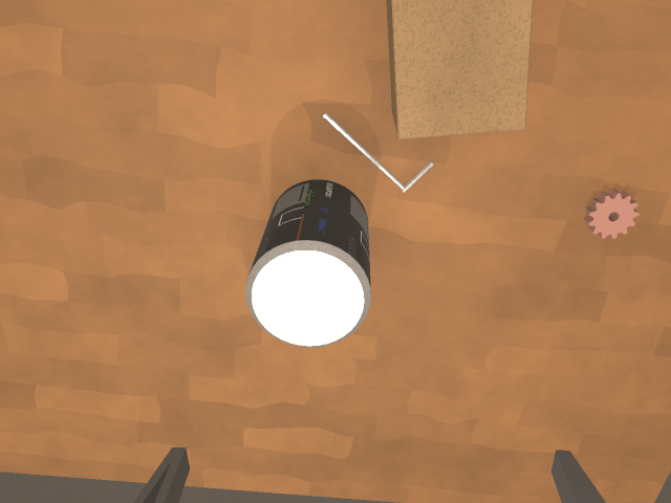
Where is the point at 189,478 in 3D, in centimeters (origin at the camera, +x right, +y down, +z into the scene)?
(-14.3, 22.3, 55.6)

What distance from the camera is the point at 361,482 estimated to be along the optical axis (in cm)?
55.2

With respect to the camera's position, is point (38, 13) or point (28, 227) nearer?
point (38, 13)

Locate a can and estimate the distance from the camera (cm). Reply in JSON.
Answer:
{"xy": [312, 266], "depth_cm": 31.7}

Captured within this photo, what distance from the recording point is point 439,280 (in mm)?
444

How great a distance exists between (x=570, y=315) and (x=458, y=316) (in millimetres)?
94

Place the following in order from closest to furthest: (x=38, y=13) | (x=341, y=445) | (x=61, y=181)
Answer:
1. (x=38, y=13)
2. (x=61, y=181)
3. (x=341, y=445)

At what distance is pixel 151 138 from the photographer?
400mm

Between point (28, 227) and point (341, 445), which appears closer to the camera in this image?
point (28, 227)

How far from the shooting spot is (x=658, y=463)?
0.528 meters

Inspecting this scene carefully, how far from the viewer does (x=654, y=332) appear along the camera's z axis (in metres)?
0.459

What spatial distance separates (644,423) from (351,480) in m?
0.283

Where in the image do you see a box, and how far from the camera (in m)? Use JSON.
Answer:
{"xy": [458, 66], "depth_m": 0.301}

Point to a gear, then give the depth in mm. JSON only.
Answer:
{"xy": [618, 217], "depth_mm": 403}

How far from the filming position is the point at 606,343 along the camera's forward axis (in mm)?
466

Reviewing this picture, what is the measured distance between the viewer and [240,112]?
0.389 m

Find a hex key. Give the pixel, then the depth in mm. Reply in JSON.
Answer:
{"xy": [374, 160], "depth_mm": 397}

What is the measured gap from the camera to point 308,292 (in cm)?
32.5

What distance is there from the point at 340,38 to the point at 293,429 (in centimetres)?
34.6

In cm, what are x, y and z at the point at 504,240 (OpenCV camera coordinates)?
(13.2, -0.9, 42.5)

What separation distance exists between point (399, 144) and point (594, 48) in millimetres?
142
